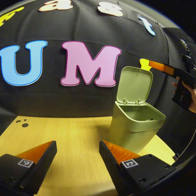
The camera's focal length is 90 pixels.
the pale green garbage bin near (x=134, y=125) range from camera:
27.4cm
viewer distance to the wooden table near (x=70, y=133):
51.5cm
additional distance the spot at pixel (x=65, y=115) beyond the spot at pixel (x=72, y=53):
21.7cm
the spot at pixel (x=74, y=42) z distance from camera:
40.0cm
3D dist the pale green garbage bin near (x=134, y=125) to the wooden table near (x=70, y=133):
41.0cm
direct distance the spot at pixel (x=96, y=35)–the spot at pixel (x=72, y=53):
19.9cm
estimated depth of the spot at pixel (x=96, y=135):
53.3cm
